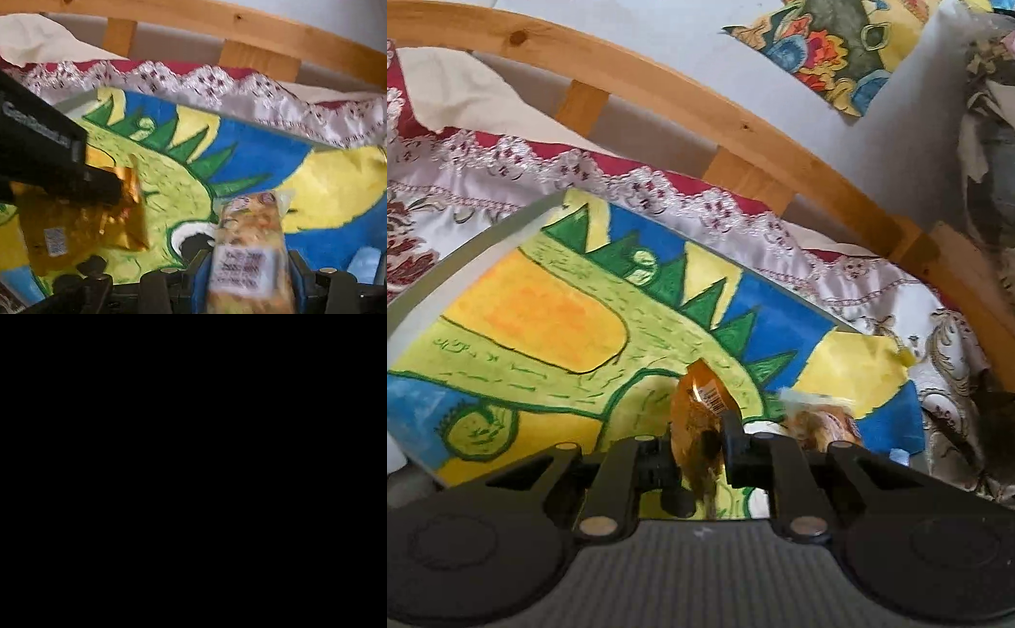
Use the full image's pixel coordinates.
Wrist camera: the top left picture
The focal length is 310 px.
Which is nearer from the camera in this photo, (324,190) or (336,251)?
(336,251)

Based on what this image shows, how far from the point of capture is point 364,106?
36.1 centimetres

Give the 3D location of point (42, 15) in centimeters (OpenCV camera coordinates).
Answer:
(-27.0, -24.5, 46.3)

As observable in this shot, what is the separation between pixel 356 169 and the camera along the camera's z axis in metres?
0.248

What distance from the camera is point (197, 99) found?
1.194 ft

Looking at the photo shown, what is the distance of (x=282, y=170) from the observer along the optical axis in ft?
0.914

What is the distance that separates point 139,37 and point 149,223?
33.9 centimetres

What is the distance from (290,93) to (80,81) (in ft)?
0.889

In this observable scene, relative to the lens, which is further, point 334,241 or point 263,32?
point 263,32

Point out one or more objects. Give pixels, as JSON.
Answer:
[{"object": "clear-wrapped pack", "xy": [251, 262]}, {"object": "foil packet", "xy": [76, 228]}]

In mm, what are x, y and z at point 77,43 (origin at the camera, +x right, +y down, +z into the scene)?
(-182, -173, 439)

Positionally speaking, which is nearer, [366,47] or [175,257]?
[175,257]

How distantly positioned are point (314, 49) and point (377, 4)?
0.547 ft

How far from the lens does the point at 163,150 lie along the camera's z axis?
31.3 centimetres

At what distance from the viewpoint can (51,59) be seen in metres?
0.430

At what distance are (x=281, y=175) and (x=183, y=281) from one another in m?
0.197

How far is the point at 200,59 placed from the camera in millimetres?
461

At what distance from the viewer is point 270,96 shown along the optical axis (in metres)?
0.354
